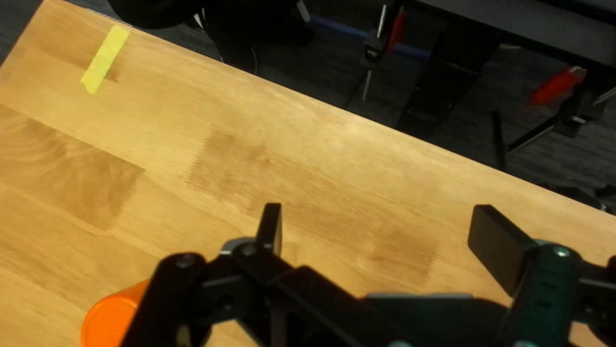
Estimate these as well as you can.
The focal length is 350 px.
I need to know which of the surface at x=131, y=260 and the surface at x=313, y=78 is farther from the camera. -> the surface at x=313, y=78
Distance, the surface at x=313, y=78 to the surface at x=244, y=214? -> Best guess: 93.4 cm.
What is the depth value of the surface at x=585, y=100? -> It's about 36.2 cm away.
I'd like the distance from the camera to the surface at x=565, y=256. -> Around 11.2 cm.
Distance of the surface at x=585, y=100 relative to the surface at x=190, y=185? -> Looks like 42.0 cm.
